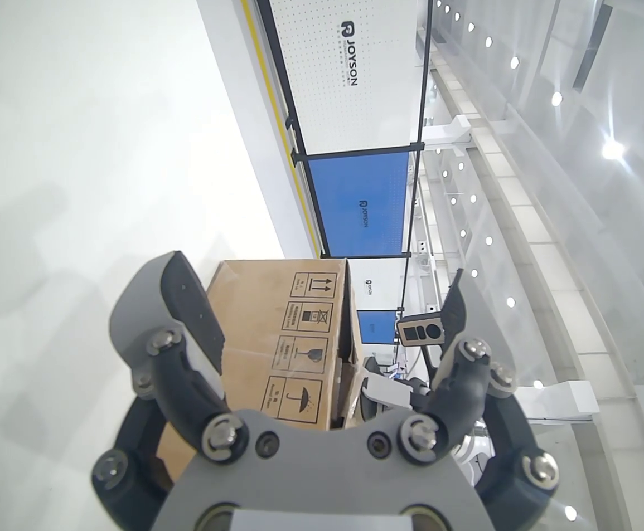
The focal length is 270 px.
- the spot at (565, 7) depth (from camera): 3.6 m
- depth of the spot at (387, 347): 5.1 m
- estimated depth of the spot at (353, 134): 2.2 m
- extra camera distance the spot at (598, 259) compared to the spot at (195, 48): 4.0 m
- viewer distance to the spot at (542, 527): 4.1 m
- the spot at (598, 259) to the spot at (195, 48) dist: 6.4 m
